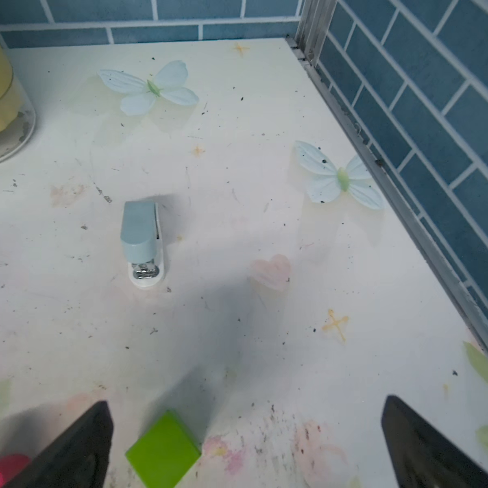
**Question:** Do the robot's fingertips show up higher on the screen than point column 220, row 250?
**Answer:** no

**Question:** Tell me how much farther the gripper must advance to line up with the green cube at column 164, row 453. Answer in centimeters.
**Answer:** 2.7 centimeters

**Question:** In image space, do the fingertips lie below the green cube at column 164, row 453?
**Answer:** no

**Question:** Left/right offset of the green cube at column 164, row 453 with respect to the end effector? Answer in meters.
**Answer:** left by 0.043 meters

